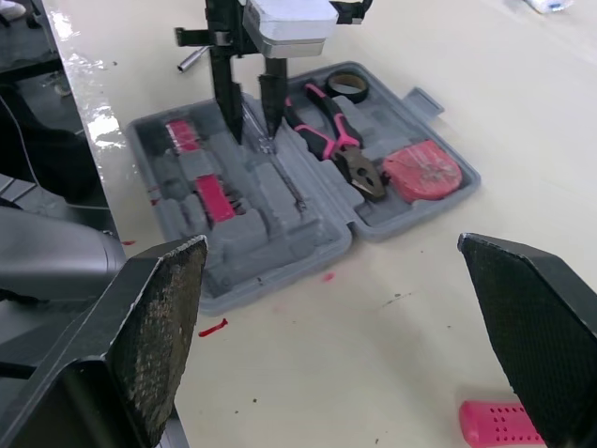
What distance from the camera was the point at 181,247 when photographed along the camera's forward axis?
0.277 feet

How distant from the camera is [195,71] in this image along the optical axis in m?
0.41

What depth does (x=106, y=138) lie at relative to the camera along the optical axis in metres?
0.34

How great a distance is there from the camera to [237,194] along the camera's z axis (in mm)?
287

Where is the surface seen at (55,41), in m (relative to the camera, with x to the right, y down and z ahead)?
(-0.300, -0.225, 0.446)

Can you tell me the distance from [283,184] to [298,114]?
0.307 ft

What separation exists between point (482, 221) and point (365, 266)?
10.9 centimetres

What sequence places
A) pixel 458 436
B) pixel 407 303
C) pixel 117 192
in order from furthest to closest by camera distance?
pixel 117 192 → pixel 407 303 → pixel 458 436

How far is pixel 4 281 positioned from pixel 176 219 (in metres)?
0.25

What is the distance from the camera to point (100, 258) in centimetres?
43.9

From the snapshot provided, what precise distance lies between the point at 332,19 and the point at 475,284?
0.549 feet

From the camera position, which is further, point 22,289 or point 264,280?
point 22,289

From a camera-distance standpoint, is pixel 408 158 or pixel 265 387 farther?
pixel 408 158

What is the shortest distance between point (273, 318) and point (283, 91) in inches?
7.13

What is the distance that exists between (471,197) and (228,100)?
8.49 inches

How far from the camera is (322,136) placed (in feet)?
1.04

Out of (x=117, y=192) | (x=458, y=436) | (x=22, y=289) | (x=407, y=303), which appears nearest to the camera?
(x=458, y=436)

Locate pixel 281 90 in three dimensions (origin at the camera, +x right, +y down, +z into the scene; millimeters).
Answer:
(-14, -109, 298)

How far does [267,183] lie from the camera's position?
28.9cm

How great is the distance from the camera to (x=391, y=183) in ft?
0.98

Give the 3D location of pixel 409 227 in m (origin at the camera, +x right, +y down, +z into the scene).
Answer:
(0.087, 0.003, 0.286)

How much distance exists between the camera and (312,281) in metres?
0.26
